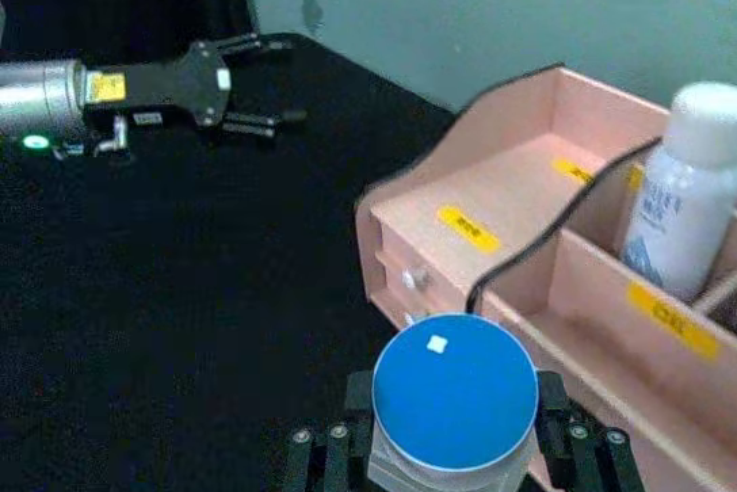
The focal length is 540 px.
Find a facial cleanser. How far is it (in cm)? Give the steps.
Pixel: (691, 187)
Edges: (650, 279), (733, 86)
Size in pixels = √((733 − 650)² + (279 − 86)²) = 210 px
Real size ≈ 10.0 cm
Distance from the camera = focal length × real size ÷ size in pixels = 540 × 10.0 ÷ 210 = 25.7 cm
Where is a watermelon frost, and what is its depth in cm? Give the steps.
Pixel: (454, 400)
Edges: (372, 406), (537, 411)
Size in pixels = √((537 − 372)² + (411 − 406)²) = 165 px
Real size ≈ 4.5 cm
Distance from the camera = focal length × real size ÷ size in pixels = 540 × 4.5 ÷ 165 = 14.7 cm
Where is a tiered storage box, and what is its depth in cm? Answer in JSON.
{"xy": [501, 187], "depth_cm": 37.0}
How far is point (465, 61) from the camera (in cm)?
59.9
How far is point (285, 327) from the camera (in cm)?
38.2
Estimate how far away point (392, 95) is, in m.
0.68
